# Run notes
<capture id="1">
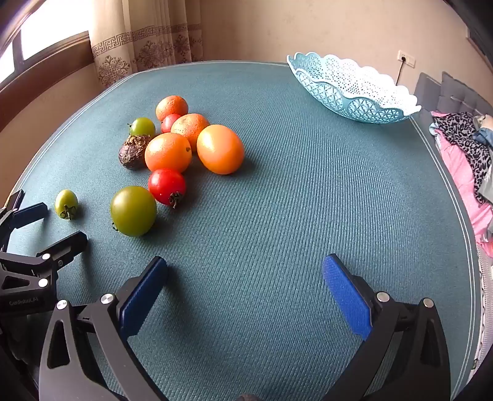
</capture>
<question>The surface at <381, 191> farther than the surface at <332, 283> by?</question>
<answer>Roughly 4.8 cm.</answer>
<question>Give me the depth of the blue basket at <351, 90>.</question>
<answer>Roughly 26.2 cm.</answer>
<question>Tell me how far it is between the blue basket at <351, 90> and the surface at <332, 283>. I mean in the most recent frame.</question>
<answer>Roughly 34.1 cm.</answer>
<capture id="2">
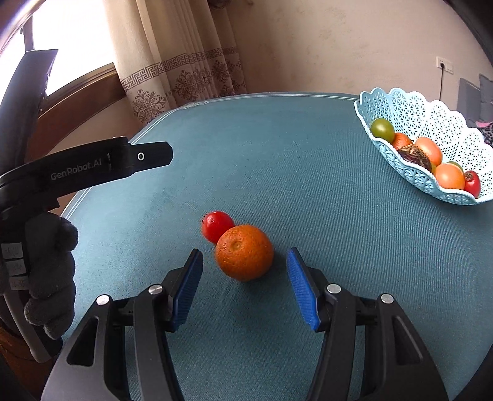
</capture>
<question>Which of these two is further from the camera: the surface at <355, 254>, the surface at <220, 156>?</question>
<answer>The surface at <220, 156>.</answer>
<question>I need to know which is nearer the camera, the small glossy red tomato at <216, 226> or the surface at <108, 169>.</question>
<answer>The surface at <108, 169>.</answer>
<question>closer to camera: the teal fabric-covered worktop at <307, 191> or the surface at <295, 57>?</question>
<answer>The teal fabric-covered worktop at <307, 191>.</answer>
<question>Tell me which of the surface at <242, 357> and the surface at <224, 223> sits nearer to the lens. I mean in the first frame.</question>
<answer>The surface at <242, 357>.</answer>
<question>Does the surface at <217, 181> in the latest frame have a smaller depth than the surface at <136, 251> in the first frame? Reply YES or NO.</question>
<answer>NO.</answer>
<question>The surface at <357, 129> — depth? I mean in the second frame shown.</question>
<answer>Roughly 23.8 cm.</answer>
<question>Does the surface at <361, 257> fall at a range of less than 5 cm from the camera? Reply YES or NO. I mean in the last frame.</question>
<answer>NO.</answer>
